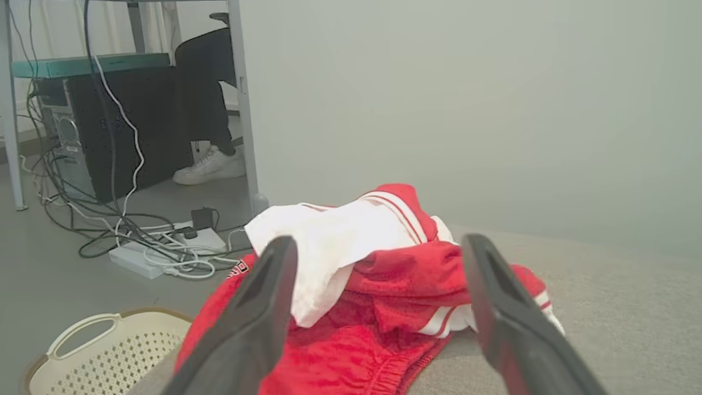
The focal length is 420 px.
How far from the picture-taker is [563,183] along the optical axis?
732 millimetres

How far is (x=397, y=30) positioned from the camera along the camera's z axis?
2.528 feet

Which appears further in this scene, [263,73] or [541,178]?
[263,73]

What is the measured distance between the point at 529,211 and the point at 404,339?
581 mm

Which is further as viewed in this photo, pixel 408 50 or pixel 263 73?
pixel 263 73

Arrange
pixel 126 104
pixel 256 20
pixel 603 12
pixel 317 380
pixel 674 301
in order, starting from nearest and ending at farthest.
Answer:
pixel 317 380 → pixel 674 301 → pixel 603 12 → pixel 256 20 → pixel 126 104

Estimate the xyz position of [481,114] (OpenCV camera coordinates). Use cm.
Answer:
(24.0, -15.3, 75.6)

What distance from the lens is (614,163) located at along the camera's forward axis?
0.684m

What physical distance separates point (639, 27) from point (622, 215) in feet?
1.031

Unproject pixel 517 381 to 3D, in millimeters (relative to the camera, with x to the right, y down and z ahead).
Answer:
(29, 32, 69)

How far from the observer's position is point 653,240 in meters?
0.695

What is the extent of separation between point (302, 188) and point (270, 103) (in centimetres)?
19.9

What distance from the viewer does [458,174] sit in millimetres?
811

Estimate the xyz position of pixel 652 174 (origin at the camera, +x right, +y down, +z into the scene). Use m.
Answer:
(0.514, -0.040, 0.664)

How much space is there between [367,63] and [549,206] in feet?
1.457

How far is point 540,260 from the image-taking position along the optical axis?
0.419m

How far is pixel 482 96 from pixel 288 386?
2.116 feet

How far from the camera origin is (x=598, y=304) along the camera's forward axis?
33.9 cm

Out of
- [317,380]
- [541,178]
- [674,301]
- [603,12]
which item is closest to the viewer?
[317,380]

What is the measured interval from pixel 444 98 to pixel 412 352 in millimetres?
592

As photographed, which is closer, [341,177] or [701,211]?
[701,211]

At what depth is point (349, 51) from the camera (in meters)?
0.824

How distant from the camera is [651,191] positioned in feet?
2.209
